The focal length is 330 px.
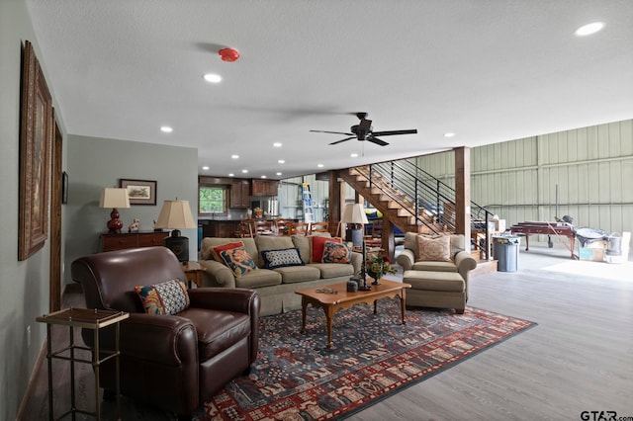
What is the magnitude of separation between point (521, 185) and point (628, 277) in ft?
21.7

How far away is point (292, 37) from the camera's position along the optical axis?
2346 mm

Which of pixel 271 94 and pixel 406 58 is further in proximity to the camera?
pixel 271 94

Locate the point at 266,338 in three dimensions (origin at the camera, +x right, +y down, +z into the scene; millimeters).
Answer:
(-475, 1219, 3148)

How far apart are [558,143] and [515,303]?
9.53 meters

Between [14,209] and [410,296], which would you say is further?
[410,296]

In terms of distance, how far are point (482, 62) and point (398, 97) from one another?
0.96 m

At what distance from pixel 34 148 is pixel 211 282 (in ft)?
6.91

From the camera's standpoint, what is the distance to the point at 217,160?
25.5 ft

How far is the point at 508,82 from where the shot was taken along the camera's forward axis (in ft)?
10.5

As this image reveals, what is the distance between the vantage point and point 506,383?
2.29 meters

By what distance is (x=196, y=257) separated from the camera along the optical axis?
625 centimetres

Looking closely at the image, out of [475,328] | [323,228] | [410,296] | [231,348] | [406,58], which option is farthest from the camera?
[323,228]

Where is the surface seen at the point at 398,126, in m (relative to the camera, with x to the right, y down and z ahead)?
(1.17, -1.22, 4.75)

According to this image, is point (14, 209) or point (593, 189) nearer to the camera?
point (14, 209)

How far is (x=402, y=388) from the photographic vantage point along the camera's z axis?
7.34 ft

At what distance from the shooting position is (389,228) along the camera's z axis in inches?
305

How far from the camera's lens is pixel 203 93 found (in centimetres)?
345

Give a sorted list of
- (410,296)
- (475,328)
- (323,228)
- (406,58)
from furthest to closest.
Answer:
(323,228)
(410,296)
(475,328)
(406,58)

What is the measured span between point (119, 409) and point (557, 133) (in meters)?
13.6

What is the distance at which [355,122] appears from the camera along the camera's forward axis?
4500 mm

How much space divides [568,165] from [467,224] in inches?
285

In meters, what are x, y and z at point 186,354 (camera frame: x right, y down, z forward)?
(-0.71, 0.79, 1.82)
